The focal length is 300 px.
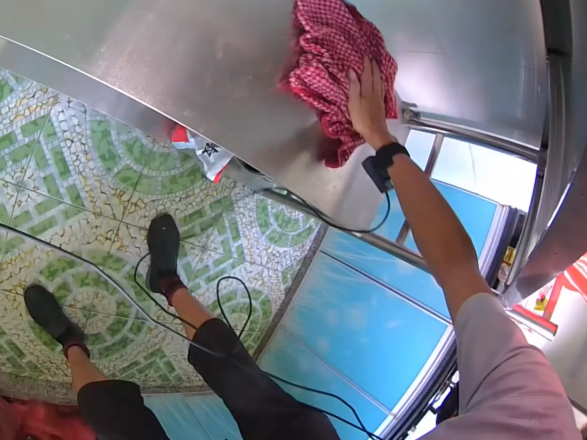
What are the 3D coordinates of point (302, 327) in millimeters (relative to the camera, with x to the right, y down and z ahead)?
(47, 433, 1152)

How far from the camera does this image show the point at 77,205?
24.07 inches

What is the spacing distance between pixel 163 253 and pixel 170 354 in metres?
0.470

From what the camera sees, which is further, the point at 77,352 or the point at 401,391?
the point at 401,391

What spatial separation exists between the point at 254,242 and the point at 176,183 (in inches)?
15.57

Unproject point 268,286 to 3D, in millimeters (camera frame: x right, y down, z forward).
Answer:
(-104, 283, 1231)

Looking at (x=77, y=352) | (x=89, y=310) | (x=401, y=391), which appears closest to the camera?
(x=77, y=352)

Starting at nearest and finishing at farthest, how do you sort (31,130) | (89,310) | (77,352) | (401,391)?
(31,130), (77,352), (89,310), (401,391)

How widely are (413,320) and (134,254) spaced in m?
0.949

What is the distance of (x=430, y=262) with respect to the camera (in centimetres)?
37.4

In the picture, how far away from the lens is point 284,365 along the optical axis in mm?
1125

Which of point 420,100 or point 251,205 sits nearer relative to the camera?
point 420,100

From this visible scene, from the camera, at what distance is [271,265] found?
120.8cm

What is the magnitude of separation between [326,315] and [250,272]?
1.128 ft

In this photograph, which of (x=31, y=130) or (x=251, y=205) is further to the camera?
(x=251, y=205)

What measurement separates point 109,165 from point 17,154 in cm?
25.5

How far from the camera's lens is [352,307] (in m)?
1.072

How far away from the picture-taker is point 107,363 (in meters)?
0.785

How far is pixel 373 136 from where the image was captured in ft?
1.582

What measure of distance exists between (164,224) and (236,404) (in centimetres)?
53.0

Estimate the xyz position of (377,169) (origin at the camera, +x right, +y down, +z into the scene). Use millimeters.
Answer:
(144, -84, 483)

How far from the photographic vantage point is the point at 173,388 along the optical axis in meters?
1.039

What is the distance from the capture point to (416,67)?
54.1cm
